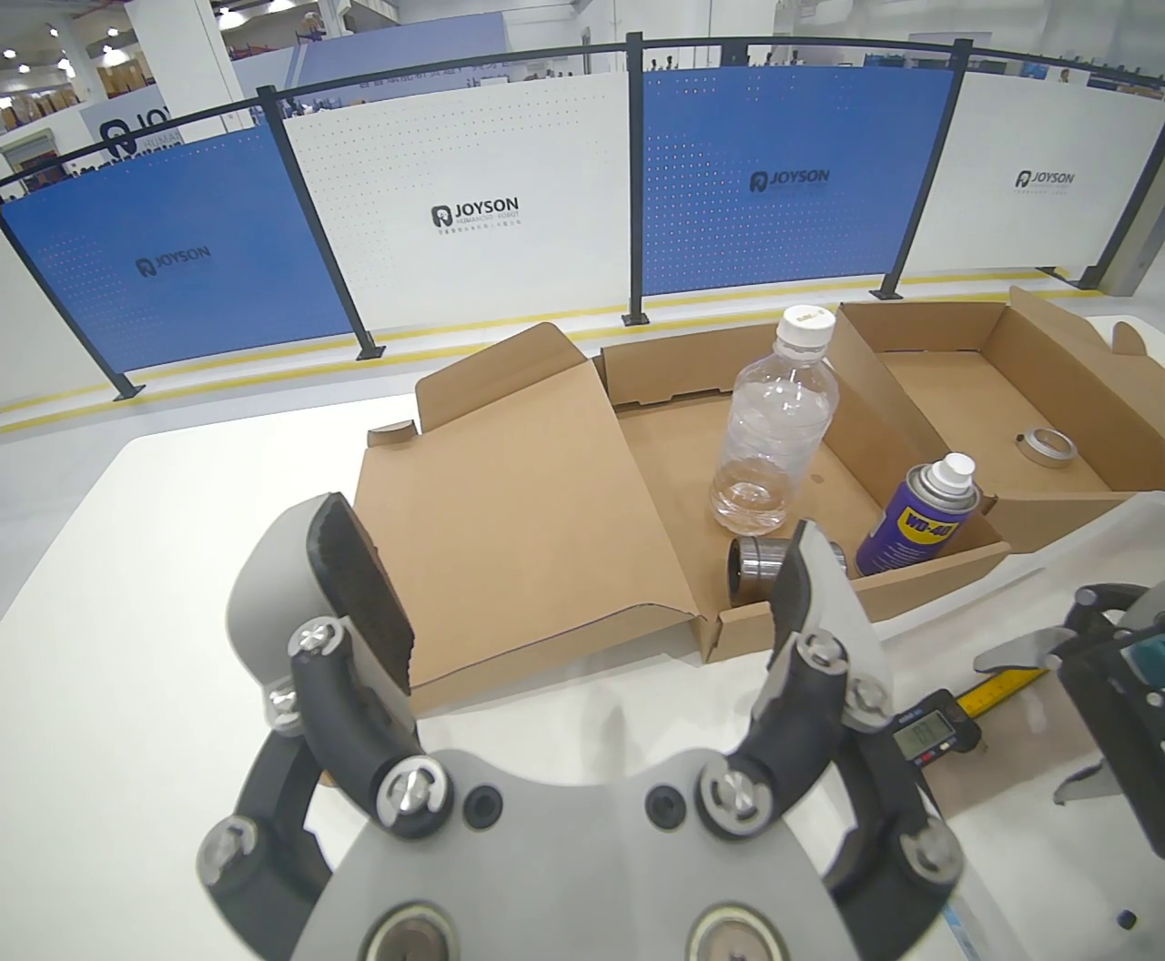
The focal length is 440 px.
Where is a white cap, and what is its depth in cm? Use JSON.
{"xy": [806, 325], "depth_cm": 24.6}
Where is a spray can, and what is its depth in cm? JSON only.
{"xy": [936, 495], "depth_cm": 26.4}
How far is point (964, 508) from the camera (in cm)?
25.9
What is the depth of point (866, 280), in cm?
228.3
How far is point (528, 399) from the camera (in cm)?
44.9
